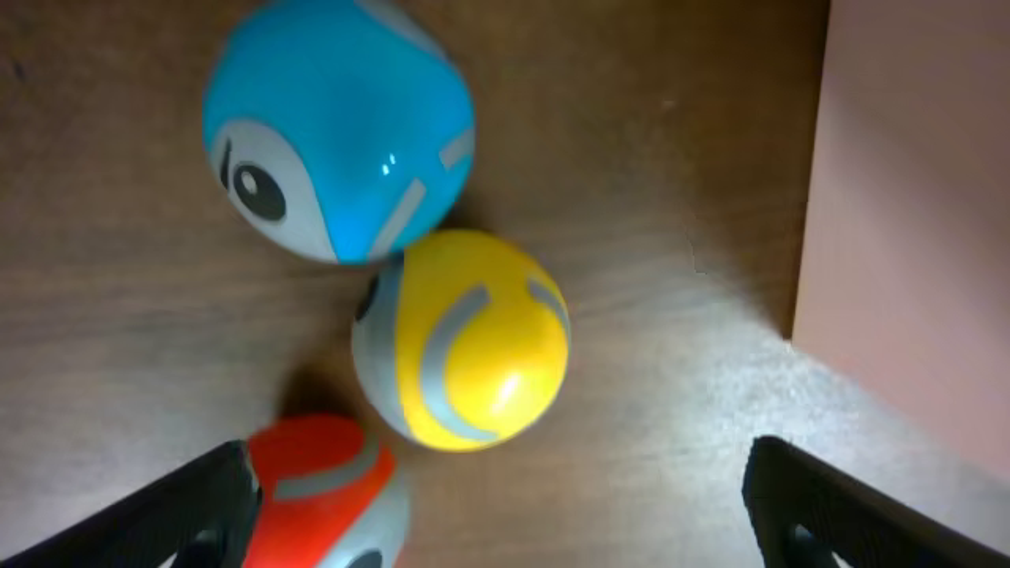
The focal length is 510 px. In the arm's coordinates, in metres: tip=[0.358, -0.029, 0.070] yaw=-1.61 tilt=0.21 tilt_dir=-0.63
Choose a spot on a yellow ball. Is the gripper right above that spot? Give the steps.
Yellow ball: pixel (461, 325)
Spot straight below the gripper: (489, 393)
Gap right in the picture: about -0.006 m
Gap up in the picture: about 0.017 m
Picture right, in the arm's axes = (cos(yaw), sin(yaw)) = (cos(-1.61), sin(-1.61)) = (-0.039, -0.999)
Picture up, in the arm's axes = (-sin(yaw), cos(yaw)) = (0.999, -0.039)
Move = gap right * picture right + gap up * picture up = -0.006 * (-0.039, -0.999) + 0.017 * (0.999, -0.039) = (0.017, 0.005) m
New position = tip + move = (0.358, -0.029) + (0.017, 0.005) = (0.375, -0.024) m
Length of the move = sqrt(0.017^2 + 0.005^2) = 0.018 m
Lined up (within 0.02 m)? 0.018 < 0.02, so yes
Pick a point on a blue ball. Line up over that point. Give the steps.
Blue ball: pixel (338, 109)
Spot straight below the gripper: (489, 393)
Gap right in the picture: about -0.030 m
Gap up in the picture: about 0.065 m
Picture right, in the arm's axes = (cos(yaw), sin(yaw)) = (cos(-1.61), sin(-1.61)) = (-0.039, -0.999)
Picture up, in the arm's axes = (-sin(yaw), cos(yaw)) = (0.999, -0.039)
Move = gap right * picture right + gap up * picture up = -0.030 * (-0.039, -0.999) + 0.065 * (0.999, -0.039) = (0.066, 0.027) m
New position = tip + move = (0.358, -0.029) + (0.066, 0.027) = (0.424, -0.002) m
Length of the move = sqrt(0.066^2 + 0.027^2) = 0.071 m
Already lined up (within 0.02 m)? 0.071 >= 0.02, so no
